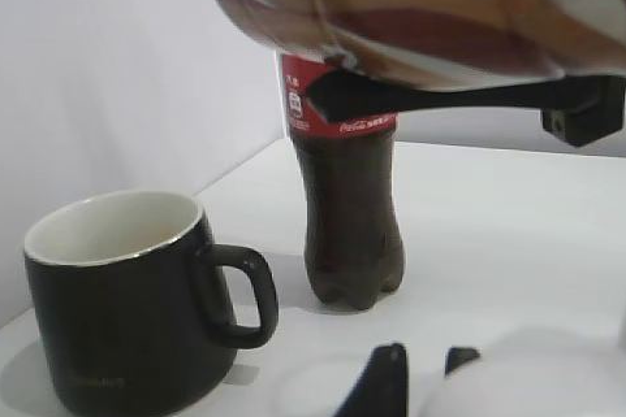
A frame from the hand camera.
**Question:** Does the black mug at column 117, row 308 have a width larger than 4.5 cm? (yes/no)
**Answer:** Yes.

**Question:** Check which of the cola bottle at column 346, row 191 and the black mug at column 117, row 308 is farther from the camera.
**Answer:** The cola bottle.

